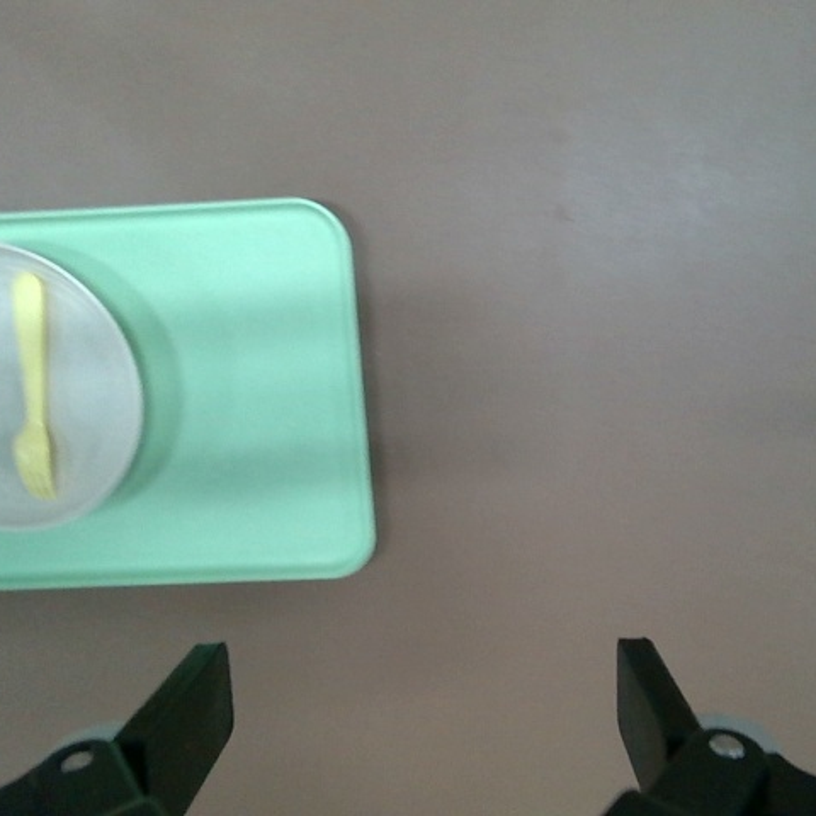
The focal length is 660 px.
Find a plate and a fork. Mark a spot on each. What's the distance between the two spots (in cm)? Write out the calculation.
Plate: pixel (96, 390), depth ≈ 45.4 cm
Fork: pixel (28, 289), depth ≈ 43.5 cm
Gap in the image plane ≈ 7.5 cm
Depth gap = 45.4 - 43.5 = 1.9 cm
Total distance = sqrt(gap in the image plane^2 + depth gap^2) = sqrt(7.5^2 + 1.9^2) = 7.7 cm
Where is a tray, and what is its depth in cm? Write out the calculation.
Position in the image: (228, 296)
Edges: (133, 208), (148, 584)
Size in the image = sqrt((148 - 133)^2 + (584 - 208)^2) = 376 px
True size ≈ 27.0 cm
Distance from the camera = focal length * true size / size in the image = 660 * 27.0 / 376 = 47.4 cm
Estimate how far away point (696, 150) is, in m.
0.419
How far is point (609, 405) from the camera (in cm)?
45.8
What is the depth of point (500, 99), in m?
0.414
